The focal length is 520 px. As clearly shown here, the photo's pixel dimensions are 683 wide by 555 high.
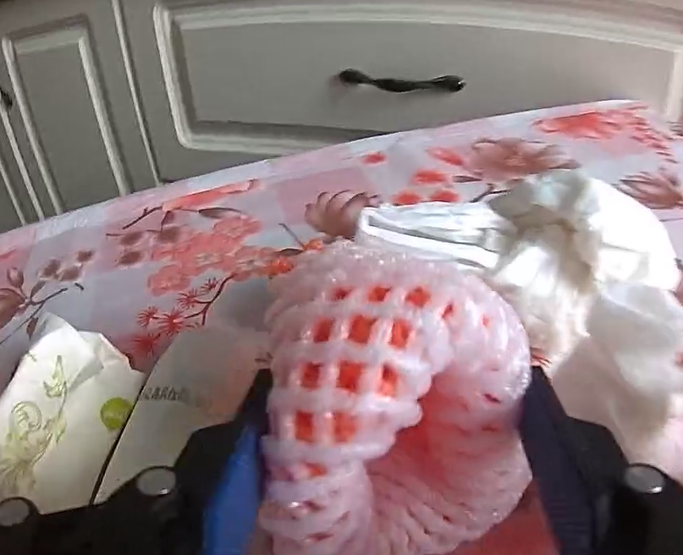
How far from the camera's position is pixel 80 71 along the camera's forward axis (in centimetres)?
66.3

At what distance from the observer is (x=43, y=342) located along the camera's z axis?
164mm

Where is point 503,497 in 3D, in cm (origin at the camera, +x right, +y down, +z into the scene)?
(4.2, 6.0, 12.9)

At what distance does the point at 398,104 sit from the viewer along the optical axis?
0.522 metres

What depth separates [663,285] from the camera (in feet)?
0.552

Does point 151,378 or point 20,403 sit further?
point 151,378

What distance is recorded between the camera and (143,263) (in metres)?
0.281

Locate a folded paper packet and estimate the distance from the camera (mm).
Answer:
(49, 415), 161 mm

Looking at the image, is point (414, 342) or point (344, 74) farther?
point (344, 74)

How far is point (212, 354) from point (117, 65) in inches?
23.98

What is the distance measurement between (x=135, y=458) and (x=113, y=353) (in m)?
0.047

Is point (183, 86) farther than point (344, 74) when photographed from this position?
Yes

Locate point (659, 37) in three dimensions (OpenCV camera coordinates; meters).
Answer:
(0.283, -0.217, 0.371)

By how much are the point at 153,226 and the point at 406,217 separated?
7.27 inches

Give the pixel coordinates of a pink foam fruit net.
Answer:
[388, 339]

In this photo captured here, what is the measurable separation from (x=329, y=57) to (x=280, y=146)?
13.7 centimetres

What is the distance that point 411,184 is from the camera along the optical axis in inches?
12.46

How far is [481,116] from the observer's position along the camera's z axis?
0.494m

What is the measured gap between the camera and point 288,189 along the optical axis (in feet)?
1.069
